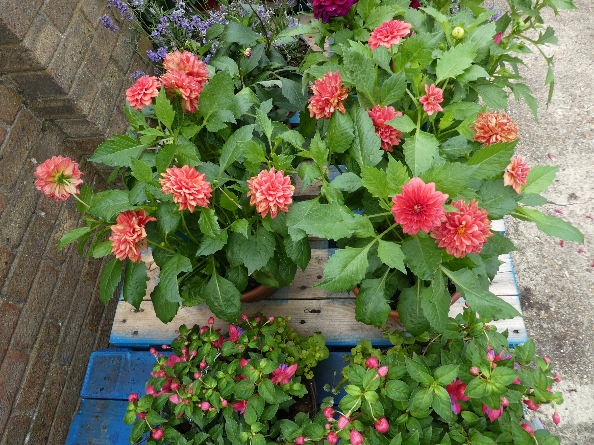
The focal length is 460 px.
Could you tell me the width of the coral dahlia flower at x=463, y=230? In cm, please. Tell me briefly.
About 7.1 cm.
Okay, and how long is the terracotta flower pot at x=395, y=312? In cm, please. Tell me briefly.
Around 18.9 cm long.
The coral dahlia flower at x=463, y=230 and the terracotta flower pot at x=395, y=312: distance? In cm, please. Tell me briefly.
Close to 31.6 cm.
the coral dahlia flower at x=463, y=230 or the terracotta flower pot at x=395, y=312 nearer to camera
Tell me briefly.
It's the coral dahlia flower.
